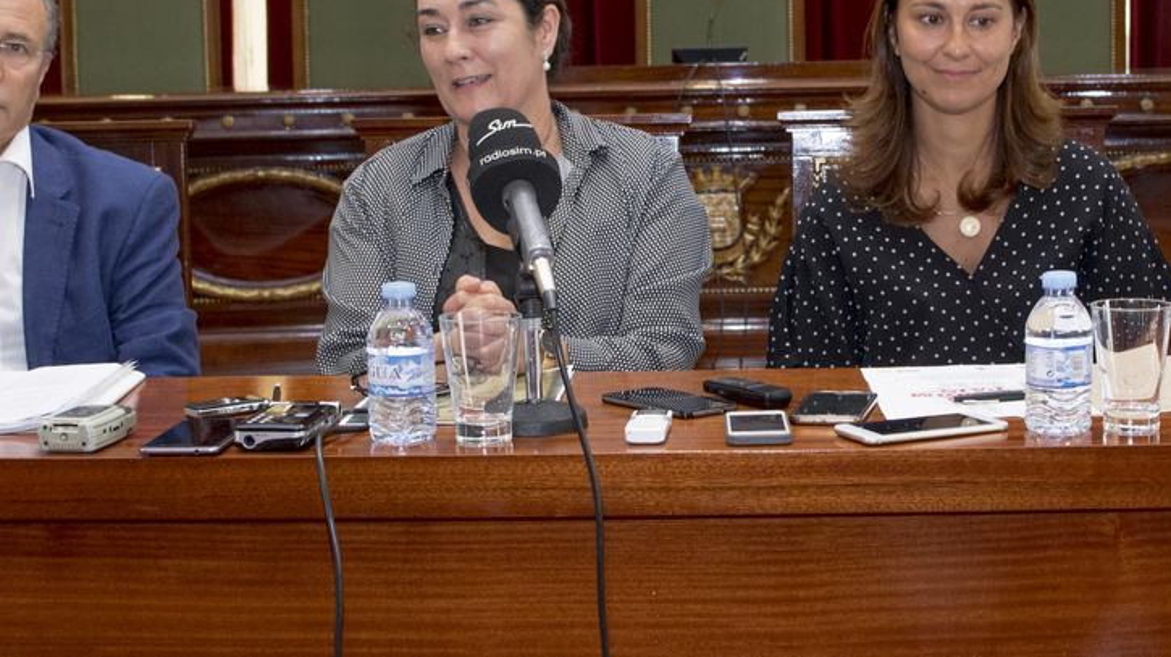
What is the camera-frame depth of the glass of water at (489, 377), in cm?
127.8
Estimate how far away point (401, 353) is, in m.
1.262
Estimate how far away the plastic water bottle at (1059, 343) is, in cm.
124.5
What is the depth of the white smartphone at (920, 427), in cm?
124.2
